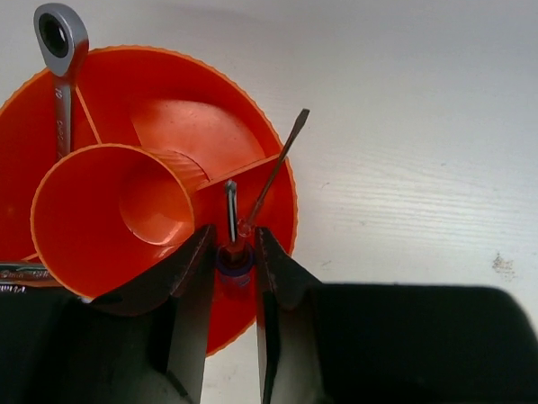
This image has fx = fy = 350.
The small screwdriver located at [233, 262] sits 0.013 m from the gripper's fingertips.
